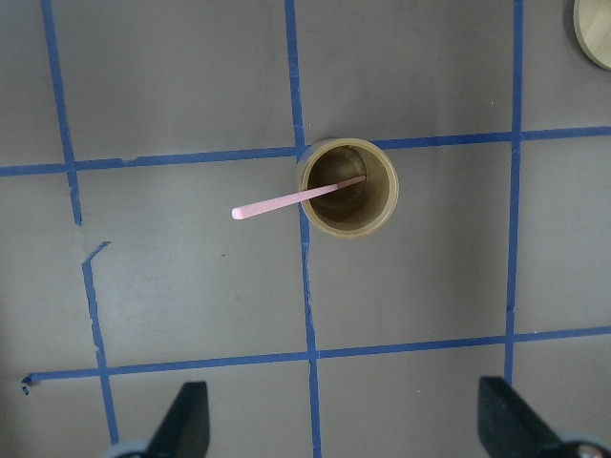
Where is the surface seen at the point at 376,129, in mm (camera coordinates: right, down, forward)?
(74, -108, 479)

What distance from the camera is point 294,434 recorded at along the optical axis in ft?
1.79

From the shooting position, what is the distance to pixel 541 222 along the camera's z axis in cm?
50.8

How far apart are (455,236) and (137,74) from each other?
38.5 cm

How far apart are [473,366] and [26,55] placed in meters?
0.60

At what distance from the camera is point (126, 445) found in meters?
0.54

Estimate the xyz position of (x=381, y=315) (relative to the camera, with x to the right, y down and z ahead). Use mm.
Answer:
(87, 101, 521)

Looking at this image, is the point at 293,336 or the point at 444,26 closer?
the point at 444,26

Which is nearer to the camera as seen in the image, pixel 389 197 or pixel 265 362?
pixel 389 197

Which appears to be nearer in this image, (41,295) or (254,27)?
(254,27)

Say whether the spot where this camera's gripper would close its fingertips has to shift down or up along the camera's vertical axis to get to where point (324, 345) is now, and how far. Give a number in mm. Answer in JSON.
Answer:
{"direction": "down", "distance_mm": 81}

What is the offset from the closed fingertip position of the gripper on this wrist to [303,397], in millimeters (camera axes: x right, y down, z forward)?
(-17, 146, 377)

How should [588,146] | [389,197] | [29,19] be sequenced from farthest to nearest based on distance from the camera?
[588,146] → [29,19] → [389,197]

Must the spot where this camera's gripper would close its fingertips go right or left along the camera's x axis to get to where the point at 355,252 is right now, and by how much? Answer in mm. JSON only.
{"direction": "right", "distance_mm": 43}

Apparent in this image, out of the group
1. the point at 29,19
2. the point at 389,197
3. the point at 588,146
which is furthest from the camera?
the point at 588,146

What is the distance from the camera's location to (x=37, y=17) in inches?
17.40

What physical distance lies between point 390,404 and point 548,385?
0.20 metres

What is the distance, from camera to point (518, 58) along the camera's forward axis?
1.545 ft

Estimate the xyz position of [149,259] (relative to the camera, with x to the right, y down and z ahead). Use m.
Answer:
(-0.176, 0.033, 0.496)

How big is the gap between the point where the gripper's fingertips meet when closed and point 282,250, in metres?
0.34

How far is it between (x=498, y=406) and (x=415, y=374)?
1.423ft

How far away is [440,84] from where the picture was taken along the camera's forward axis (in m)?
0.47

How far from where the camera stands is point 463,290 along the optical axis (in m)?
0.52

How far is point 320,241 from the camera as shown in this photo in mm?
501

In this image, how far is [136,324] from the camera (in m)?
0.51

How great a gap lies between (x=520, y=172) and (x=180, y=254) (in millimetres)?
390

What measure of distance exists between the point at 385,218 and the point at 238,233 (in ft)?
0.62
